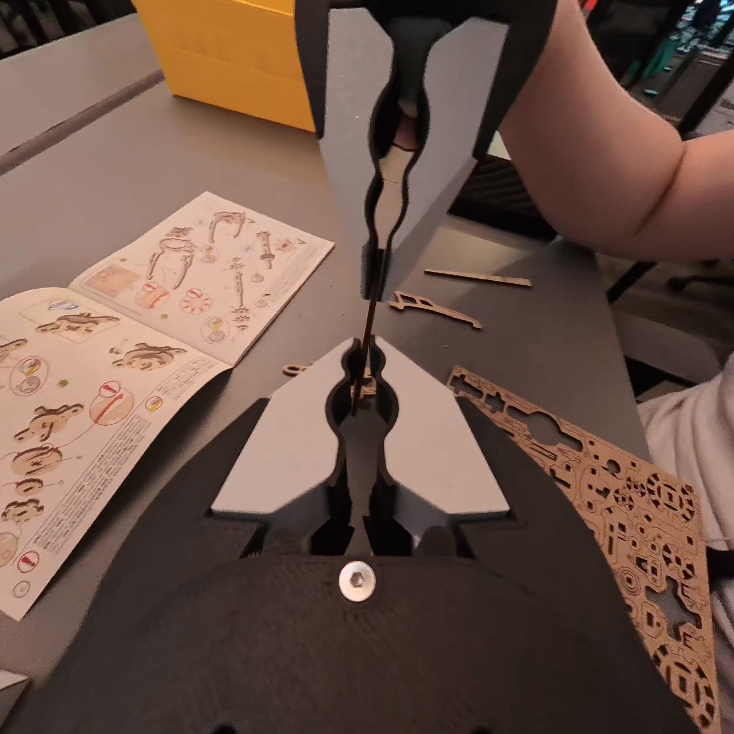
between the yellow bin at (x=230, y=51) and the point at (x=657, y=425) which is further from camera The yellow bin at (x=230, y=51).
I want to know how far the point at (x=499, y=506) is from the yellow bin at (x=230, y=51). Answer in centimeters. 50.1cm.
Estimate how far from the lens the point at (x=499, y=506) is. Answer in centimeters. 6.5cm.
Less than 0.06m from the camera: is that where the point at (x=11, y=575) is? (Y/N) N.
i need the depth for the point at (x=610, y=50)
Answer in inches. 55.9in.
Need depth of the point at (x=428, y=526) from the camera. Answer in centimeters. 6.7cm.
